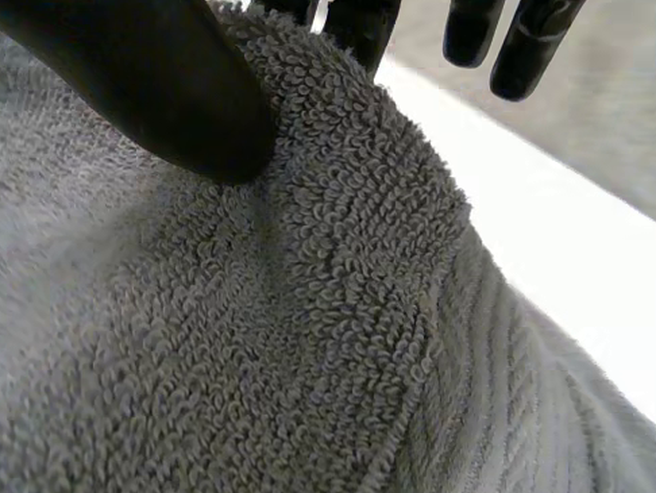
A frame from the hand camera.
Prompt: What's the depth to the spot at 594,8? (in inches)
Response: Approx. 20.9 inches.

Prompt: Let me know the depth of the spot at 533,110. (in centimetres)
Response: Approx. 58.9 centimetres.

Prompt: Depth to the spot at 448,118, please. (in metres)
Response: Approx. 0.572 metres.

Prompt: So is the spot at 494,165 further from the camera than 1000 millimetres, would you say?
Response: No.

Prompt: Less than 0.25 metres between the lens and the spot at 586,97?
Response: No.

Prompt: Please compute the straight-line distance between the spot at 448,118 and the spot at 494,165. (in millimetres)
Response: Approx. 97 millimetres.

